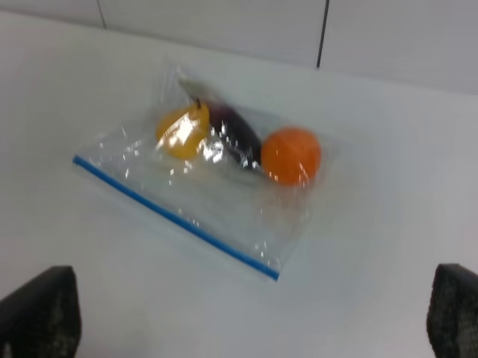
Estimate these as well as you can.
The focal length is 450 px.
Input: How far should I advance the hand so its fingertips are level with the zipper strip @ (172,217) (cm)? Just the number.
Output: 37.9
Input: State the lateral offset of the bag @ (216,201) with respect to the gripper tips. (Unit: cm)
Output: left: 2.9
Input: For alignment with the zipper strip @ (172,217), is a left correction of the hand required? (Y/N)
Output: Y
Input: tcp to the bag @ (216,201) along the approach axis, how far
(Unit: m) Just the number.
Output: 0.407
